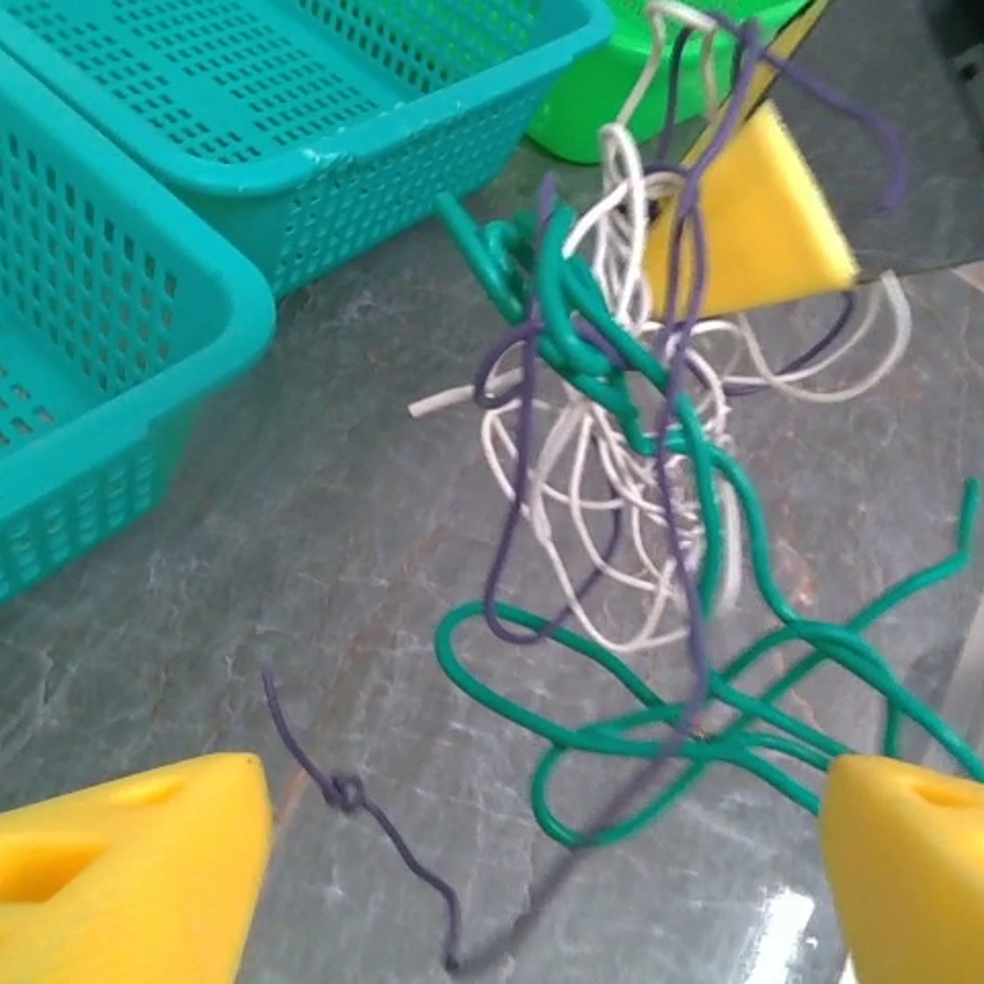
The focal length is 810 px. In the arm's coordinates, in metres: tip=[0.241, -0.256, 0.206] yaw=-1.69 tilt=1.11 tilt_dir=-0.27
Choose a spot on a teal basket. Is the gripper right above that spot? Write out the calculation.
Teal basket: at (80, 308)
Where the gripper would land: (371, 974)
Gap right in the image ~ -0.138 m
Gap up in the image ~ 0.207 m
Image right, in the arm's axes = (cos(yaw), sin(yaw)) = (cos(-1.69), sin(-1.69)) = (-0.119, -0.993)
Image up, in the arm's axes = (-sin(yaw), cos(yaw)) = (0.993, -0.119)
Move = gap right * image right + gap up * image up = -0.138 * (-0.119, -0.993) + 0.207 * (0.993, -0.119) = (0.222, 0.112) m
Goal = tip + move = (0.241, -0.256) + (0.222, 0.112) = (0.463, -0.144) m
Distance to move = sqrt(0.222**2 + 0.112**2) = 0.249 m
Lined up (within 0.02 m)? 0.249 >= 0.02, so no
